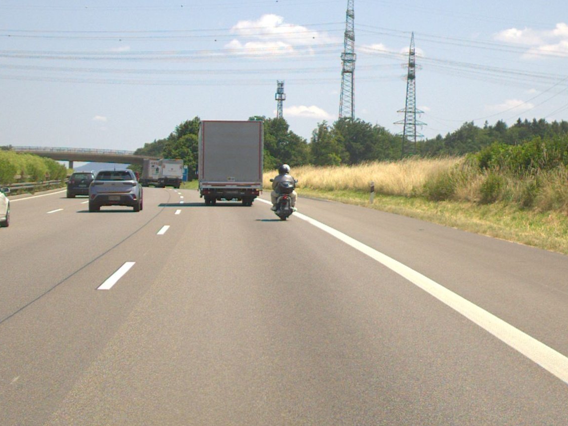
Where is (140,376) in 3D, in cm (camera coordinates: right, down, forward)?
(-103, 117, 1227)

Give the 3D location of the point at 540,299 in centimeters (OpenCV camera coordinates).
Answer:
(294, 99, 1952)

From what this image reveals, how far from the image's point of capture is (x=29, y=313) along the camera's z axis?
17246mm

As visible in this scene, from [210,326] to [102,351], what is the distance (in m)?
2.31

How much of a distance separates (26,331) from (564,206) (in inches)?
1417

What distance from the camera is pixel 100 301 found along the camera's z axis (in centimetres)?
1900

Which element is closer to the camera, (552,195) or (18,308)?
(18,308)

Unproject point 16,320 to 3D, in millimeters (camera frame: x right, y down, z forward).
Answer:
(-2615, 1041, 16644)

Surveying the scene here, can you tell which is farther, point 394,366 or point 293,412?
point 394,366

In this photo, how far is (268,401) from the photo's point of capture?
36.2ft

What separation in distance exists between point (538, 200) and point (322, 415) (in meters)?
44.1

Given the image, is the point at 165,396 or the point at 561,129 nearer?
the point at 165,396

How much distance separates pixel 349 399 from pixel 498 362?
2678 millimetres

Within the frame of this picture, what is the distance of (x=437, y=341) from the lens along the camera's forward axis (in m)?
15.0

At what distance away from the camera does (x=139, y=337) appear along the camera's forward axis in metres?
15.0

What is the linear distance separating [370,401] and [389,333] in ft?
15.0

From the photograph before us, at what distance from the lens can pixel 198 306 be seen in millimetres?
18397

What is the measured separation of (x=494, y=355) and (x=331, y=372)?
1.78m

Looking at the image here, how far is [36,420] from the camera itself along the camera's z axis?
10.1 m

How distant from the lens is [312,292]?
20.3m

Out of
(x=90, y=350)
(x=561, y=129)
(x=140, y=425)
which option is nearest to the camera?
(x=140, y=425)

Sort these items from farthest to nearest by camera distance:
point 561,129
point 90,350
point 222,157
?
point 222,157
point 561,129
point 90,350

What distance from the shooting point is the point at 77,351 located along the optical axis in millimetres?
13937
